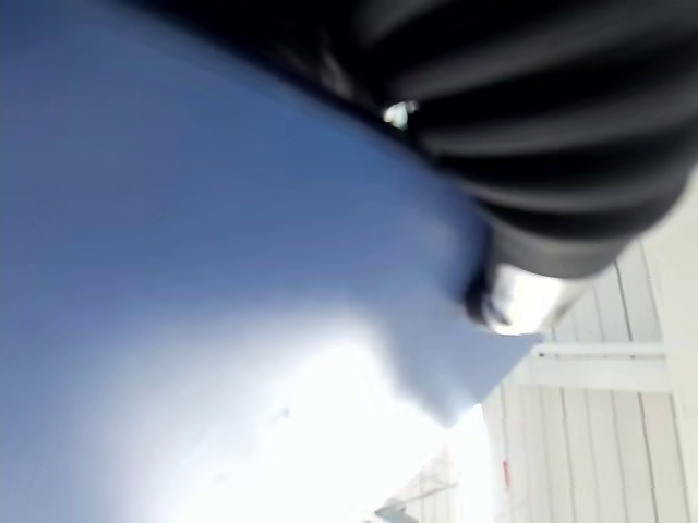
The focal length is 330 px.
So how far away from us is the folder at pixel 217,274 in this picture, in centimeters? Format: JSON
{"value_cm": 6.5}
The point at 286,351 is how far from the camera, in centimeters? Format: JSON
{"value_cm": 8.3}
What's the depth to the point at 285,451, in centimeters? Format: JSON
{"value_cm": 10.4}
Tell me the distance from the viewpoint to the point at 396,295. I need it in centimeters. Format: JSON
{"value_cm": 9.2}
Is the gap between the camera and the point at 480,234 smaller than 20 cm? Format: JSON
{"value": true}
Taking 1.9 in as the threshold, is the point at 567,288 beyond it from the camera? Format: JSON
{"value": true}
